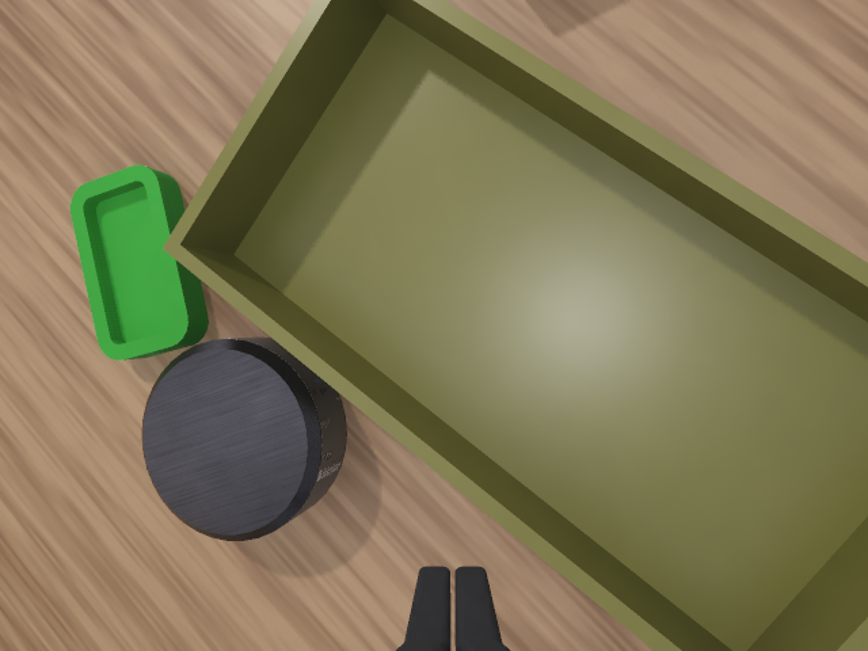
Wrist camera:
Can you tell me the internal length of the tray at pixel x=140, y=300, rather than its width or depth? approximately 7.2cm
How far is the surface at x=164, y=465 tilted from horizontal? approximately 0°
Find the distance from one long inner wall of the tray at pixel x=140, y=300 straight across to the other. approximately 3.6cm
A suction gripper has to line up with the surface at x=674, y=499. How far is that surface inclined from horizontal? approximately 0°
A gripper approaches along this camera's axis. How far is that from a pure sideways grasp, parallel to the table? approximately 76°
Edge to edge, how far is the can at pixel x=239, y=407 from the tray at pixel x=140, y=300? approximately 1.1cm
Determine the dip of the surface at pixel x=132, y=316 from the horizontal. approximately 0°
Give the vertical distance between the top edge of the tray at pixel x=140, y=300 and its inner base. approximately 0.8cm
